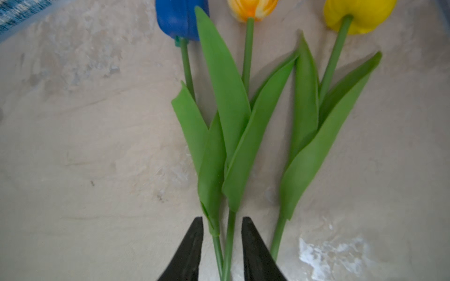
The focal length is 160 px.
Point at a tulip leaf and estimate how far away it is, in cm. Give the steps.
Pixel: (303, 168)
Opposite edges: (280, 208), (360, 66)
Size in the image = sqrt((360 - 280)^2 + (208 - 66)^2) = 163 px
Real size: about 10.1 cm
Depth = focal length * real size / size in the image = 160 * 10.1 / 163 = 9.9 cm
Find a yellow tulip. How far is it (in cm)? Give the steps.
Pixel: (256, 9)
Opposite edges: (232, 11), (272, 11)
Size in the image = 272 - 232 = 40 px
Real size: about 2.6 cm
Depth = focal length * real size / size in the image = 160 * 2.6 / 40 = 10.4 cm
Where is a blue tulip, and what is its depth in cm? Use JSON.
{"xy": [175, 13], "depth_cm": 10.0}
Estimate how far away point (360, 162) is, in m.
0.106
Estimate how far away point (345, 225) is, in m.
0.105
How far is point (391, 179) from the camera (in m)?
0.102
